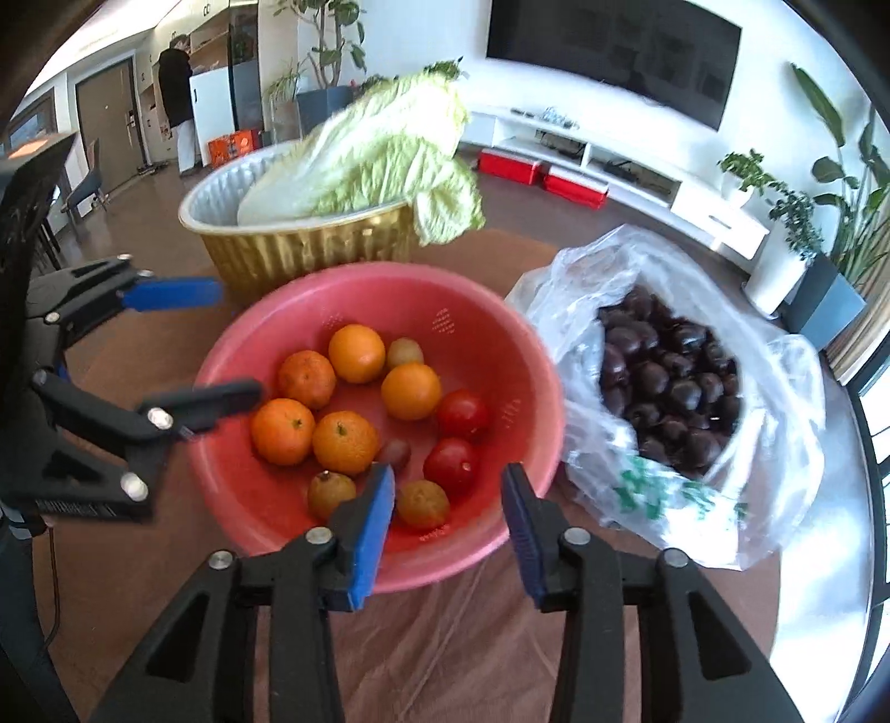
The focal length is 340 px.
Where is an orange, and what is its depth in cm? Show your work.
Pixel: (412, 387)
Opposite edges: (383, 397), (440, 386)
Apparent span = √((440 − 383)² + (397 − 386)²) = 58 px
Real span ≈ 3.5 cm
Distance from the camera = focal length × real span / apparent span = 340 × 3.5 / 58 = 20.5 cm
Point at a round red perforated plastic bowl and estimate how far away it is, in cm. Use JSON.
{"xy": [474, 340], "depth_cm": 21.1}
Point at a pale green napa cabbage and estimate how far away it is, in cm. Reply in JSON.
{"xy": [390, 147], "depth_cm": 17.2}
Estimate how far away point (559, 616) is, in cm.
14.6
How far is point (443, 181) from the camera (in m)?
0.18
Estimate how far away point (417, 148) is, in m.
0.17
